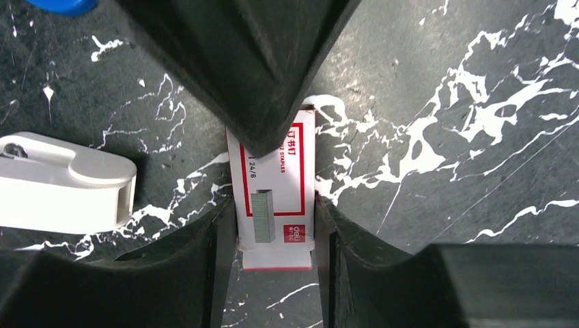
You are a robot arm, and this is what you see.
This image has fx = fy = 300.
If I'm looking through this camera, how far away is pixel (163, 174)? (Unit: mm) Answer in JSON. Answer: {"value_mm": 147}
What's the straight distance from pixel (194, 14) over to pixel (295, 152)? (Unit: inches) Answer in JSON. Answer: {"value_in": 2.8}
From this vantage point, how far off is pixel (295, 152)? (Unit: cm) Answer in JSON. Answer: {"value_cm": 12.8}
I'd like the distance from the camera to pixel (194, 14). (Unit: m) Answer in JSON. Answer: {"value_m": 0.069}
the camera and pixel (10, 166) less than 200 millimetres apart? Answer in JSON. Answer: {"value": true}
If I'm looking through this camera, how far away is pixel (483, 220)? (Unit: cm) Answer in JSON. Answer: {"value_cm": 15.7}
